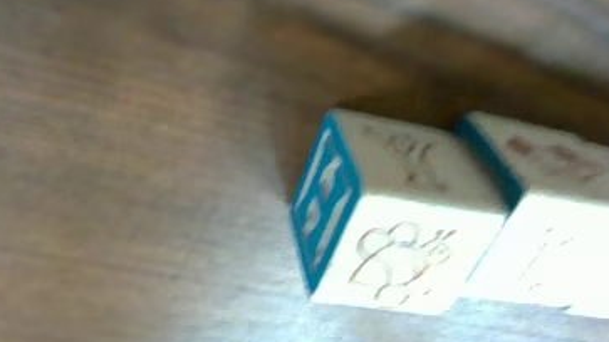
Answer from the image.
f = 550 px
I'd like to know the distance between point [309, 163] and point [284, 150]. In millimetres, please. My estimate is 6 mm.
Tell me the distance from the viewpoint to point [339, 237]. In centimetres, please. 10.0 cm, roughly.
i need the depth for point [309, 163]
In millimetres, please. 123 mm or so.
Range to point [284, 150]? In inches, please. Around 4.9 in.
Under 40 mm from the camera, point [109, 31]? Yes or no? no
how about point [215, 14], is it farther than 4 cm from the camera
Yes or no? yes
